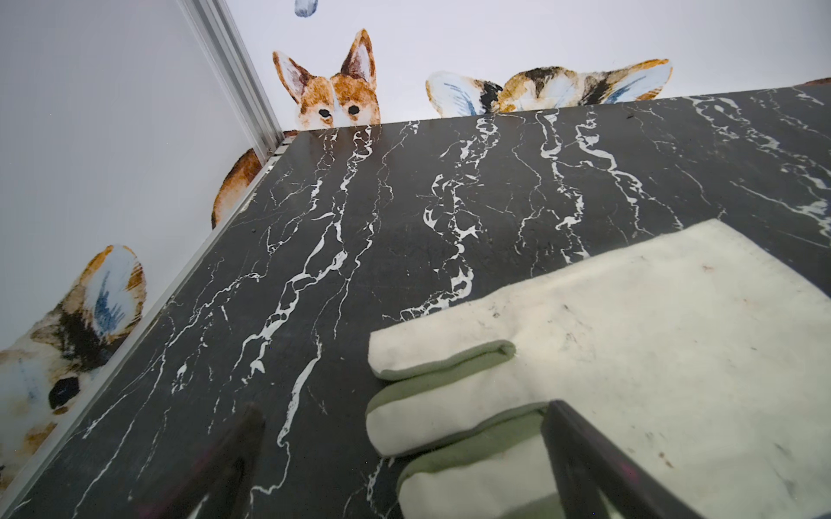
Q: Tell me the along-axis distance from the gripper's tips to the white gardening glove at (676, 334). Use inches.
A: 2.4 in.
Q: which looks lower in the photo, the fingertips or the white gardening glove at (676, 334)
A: The fingertips.
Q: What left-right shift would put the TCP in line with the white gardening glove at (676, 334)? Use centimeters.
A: Right 14.8 cm.
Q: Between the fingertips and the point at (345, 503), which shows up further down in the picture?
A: The point at (345, 503).
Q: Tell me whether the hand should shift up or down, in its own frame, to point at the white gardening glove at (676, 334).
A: Down.
